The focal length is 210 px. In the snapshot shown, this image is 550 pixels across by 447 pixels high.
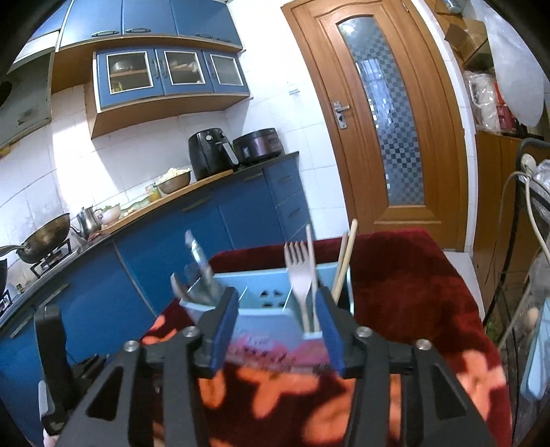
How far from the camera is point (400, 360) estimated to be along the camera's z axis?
60 mm

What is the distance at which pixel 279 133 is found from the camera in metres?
1.383

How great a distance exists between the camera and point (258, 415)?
169mm

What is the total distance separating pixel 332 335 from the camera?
0.266ft

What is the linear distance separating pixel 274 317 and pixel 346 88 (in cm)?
134.6

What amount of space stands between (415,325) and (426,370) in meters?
0.219

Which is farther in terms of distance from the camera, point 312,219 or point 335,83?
point 312,219

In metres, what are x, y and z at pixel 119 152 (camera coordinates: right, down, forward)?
(-0.896, -0.496, 0.885)

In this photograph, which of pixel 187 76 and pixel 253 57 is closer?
pixel 187 76

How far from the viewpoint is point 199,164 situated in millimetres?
1085

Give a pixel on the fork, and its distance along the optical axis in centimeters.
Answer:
[299,275], 22.0 centimeters

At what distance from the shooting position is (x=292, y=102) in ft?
3.969

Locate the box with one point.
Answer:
[265, 306]

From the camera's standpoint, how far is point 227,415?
0.173 m

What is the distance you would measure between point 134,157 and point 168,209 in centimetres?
63.1

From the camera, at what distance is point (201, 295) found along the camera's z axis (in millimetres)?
263

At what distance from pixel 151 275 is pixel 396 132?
1.420 m

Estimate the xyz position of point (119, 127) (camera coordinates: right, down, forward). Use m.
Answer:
(-0.888, -0.634, 0.823)

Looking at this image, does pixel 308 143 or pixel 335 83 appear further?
pixel 308 143
